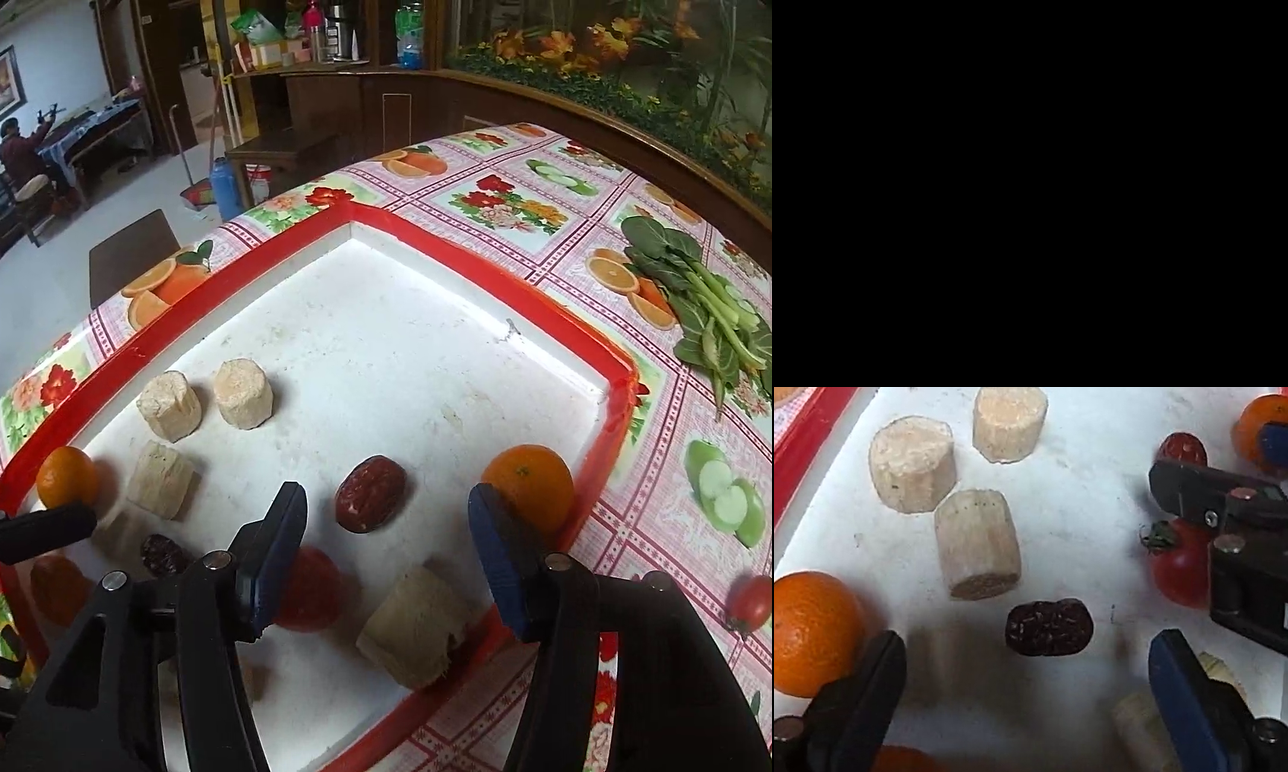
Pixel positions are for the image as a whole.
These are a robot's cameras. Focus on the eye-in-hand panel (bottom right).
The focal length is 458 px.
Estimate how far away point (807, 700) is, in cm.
12.0
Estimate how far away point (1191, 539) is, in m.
0.140
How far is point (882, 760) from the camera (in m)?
0.098
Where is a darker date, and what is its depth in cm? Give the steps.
Pixel: (1049, 626)
Edge pixels: (1004, 633), (1093, 624)
Apparent size = √((1093 − 1004)² + (633 − 624)²) = 89 px
True size ≈ 2.6 cm
Distance = focal length × true size / apparent size = 458 × 2.6 / 89 = 13.4 cm
